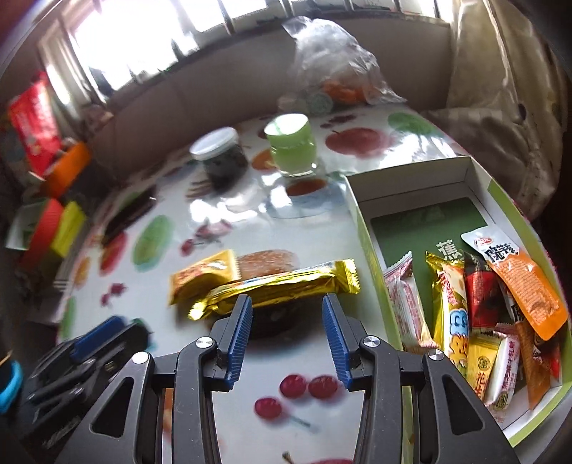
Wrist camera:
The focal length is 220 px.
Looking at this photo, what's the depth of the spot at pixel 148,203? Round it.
13 in or so.

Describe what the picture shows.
A two-fingered black gripper is over a table with a fruit-print covering, where there are gold-wrapped items, two lidded jars, a clear plastic bag and a box of colourful packets.

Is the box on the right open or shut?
The box is open.

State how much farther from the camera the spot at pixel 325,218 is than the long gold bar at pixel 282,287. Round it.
About 2 in further away.

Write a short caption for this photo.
A black gripper reaches toward shiny wrapped snacks on a fruit-patterned table.

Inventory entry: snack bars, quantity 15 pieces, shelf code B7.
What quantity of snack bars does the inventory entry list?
15 pieces

